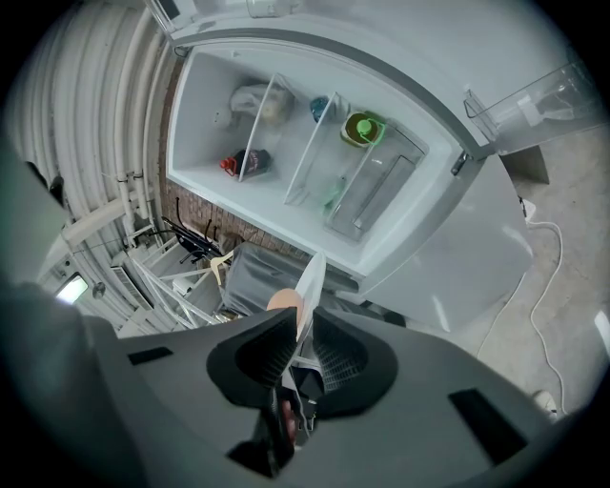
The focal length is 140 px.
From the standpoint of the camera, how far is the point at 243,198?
0.45m

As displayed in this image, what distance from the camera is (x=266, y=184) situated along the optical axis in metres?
0.61

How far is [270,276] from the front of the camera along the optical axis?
0.67m

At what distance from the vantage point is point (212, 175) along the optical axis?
0.48 meters

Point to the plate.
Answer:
(312, 282)

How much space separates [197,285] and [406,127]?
146.6cm

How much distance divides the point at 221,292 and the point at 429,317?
98.5 cm

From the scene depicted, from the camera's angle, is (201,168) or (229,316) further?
(229,316)

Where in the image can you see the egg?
(286, 303)

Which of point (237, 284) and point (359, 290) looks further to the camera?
point (237, 284)

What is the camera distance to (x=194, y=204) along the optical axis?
3.974 feet

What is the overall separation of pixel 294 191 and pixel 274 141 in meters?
0.30

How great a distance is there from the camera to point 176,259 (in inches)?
46.07

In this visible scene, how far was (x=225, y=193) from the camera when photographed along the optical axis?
0.43 m

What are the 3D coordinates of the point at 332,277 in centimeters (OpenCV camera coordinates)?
(12.5, 17.4, 62.4)

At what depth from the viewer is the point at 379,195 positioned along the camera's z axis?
413mm

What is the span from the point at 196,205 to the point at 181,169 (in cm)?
97.7

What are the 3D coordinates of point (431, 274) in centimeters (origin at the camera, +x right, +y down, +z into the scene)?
(32.5, 9.3, 29.4)

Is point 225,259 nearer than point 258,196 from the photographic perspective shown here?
No
